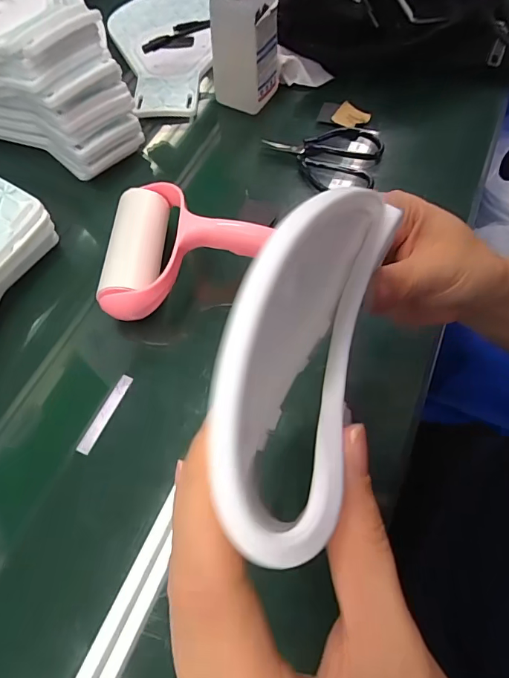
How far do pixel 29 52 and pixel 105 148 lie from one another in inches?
3.91

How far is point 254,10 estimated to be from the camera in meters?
0.38

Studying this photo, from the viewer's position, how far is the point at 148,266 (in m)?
0.45

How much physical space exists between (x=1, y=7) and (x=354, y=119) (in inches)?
14.16

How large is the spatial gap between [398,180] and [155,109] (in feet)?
0.88

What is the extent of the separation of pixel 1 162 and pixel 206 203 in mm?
235

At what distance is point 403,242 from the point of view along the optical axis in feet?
0.70

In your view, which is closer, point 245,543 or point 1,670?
point 245,543

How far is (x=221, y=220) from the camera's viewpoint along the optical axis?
1.097 feet

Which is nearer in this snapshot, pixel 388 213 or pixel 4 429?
pixel 388 213

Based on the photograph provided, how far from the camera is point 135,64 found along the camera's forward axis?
0.50m

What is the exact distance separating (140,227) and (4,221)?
122mm

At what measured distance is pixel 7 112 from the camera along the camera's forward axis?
0.42 m

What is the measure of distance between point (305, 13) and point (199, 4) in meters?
0.20

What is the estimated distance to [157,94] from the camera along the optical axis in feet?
1.57

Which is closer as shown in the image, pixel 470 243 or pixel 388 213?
pixel 388 213

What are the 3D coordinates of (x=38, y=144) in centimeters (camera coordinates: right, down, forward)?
(-22.5, -20.3, 44.5)

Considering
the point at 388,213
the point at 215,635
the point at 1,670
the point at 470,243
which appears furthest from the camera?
the point at 1,670

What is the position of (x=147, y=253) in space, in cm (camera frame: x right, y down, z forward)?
(-11.0, -8.8, 44.5)

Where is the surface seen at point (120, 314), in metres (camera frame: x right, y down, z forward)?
(-0.104, -0.019, 0.335)

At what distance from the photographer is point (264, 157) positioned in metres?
0.45

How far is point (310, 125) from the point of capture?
0.48 m

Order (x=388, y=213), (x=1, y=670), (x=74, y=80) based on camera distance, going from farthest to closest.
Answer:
(x=1, y=670) > (x=74, y=80) > (x=388, y=213)
